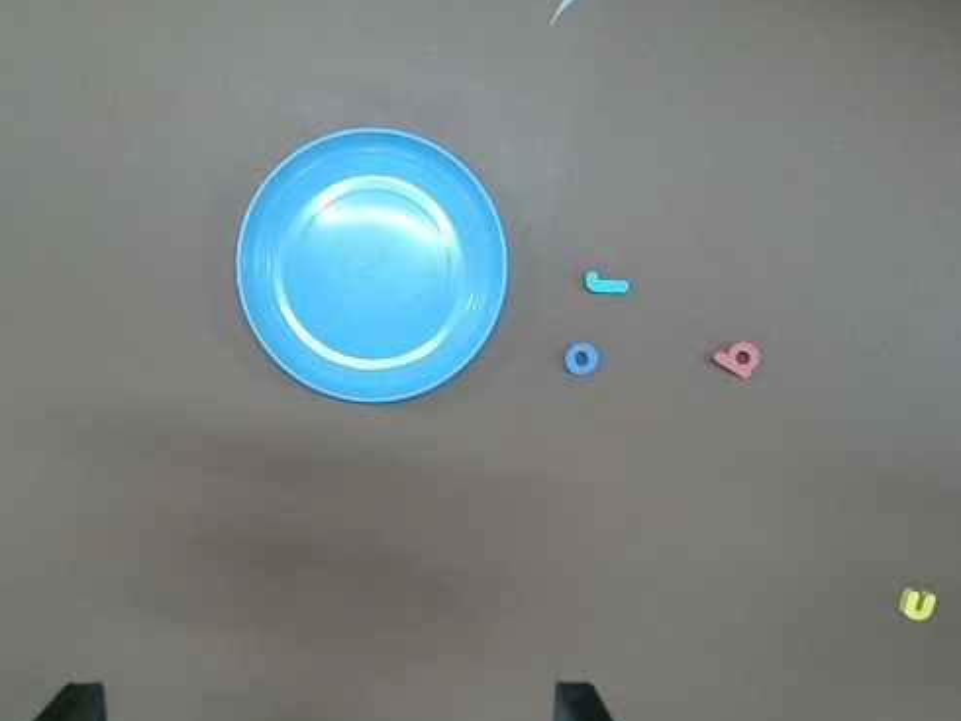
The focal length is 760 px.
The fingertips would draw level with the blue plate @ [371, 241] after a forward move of 16.5 inches.
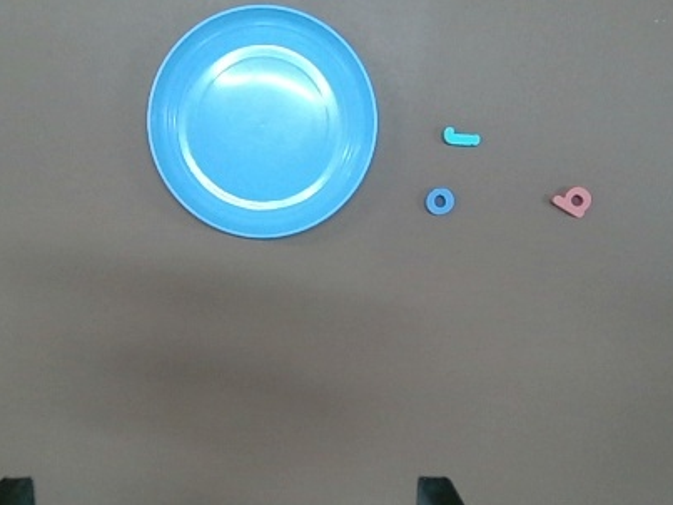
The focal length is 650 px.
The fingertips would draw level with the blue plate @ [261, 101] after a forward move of 16.6 inches.
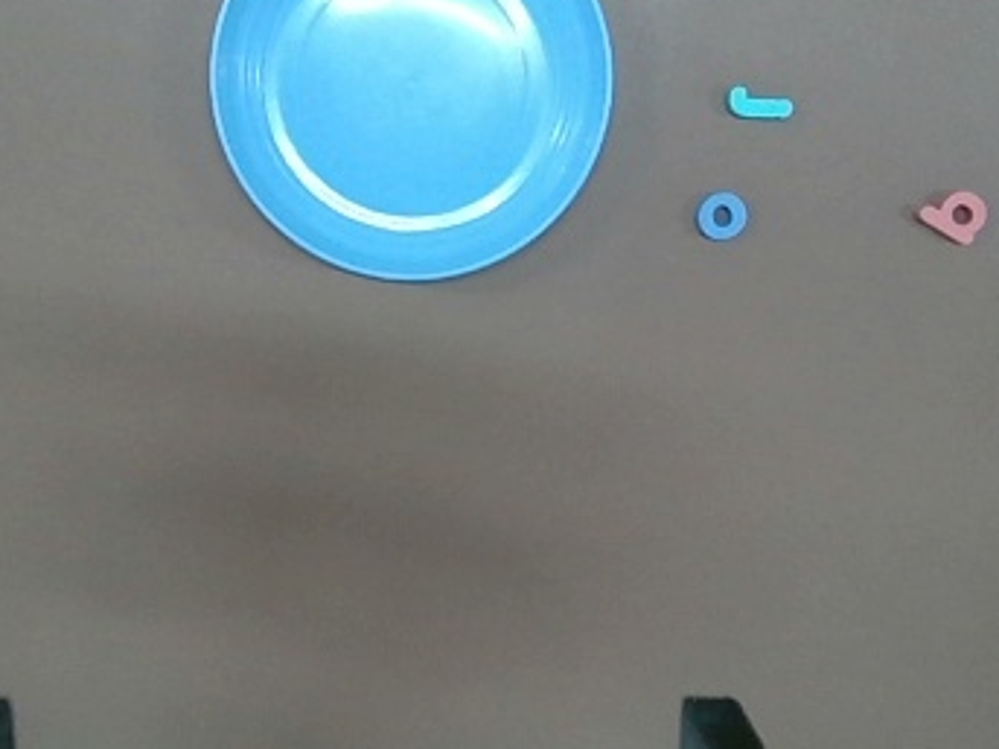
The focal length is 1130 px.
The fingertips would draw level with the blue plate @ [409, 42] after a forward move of 16.5 inches.
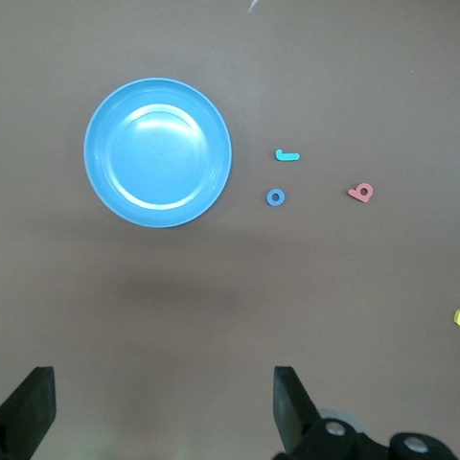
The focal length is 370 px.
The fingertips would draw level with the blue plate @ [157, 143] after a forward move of 14.2 inches.
